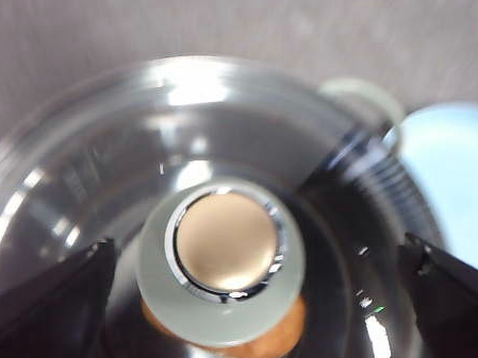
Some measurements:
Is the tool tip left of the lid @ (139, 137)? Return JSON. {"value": false}
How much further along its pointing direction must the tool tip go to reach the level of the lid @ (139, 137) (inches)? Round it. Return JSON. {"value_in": 5}
